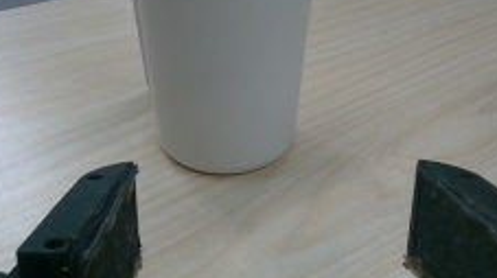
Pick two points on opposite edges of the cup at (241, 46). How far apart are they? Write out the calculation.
True span ≈ 7.1 cm
Edges: (138, 39), (302, 51)
Apparent span = √((302 - 138)² + (51 - 39)²) = 164 px
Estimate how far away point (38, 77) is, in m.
0.31
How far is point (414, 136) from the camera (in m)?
0.25
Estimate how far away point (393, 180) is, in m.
0.22
